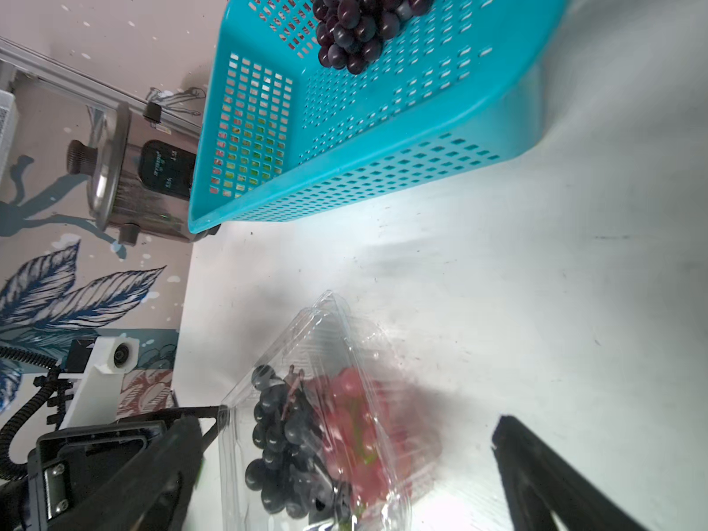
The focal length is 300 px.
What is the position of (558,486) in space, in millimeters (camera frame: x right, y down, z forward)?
(47, 47, 70)

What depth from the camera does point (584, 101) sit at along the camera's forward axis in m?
0.157

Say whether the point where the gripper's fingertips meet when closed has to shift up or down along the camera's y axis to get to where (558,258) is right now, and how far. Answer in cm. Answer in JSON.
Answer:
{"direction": "up", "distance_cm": 5.3}

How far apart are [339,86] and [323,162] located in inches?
9.27

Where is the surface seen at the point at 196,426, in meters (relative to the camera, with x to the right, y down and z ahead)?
(-0.049, 0.047, 0.092)

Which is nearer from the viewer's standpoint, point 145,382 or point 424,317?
point 424,317

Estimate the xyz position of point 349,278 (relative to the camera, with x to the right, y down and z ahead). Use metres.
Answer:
(-0.004, 0.011, 0.272)

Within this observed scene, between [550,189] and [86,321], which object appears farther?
[86,321]

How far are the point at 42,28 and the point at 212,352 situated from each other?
0.596 metres

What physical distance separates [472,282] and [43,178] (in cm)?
81.0

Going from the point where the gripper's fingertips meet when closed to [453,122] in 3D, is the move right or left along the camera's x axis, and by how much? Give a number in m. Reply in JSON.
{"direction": "right", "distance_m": 0.032}

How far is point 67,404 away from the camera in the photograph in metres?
0.259

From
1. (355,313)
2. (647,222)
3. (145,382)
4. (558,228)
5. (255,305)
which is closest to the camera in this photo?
(647,222)

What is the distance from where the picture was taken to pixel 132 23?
479 millimetres

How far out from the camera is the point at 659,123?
0.136 m

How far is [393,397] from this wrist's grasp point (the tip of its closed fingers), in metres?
0.132

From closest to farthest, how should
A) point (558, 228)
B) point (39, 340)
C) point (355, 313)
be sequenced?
1. point (558, 228)
2. point (355, 313)
3. point (39, 340)

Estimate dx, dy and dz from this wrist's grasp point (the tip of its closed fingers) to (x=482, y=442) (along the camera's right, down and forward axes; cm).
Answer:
(7.4, 4.3, 7.5)

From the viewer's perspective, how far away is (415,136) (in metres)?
0.102

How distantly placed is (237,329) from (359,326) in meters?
0.258

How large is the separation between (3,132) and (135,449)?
615 millimetres

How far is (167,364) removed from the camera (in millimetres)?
709

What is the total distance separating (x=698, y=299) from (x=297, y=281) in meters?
0.293

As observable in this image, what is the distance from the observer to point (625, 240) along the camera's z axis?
139mm

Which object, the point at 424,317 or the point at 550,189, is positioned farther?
the point at 424,317

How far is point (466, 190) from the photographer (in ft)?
0.657

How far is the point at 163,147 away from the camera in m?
0.465
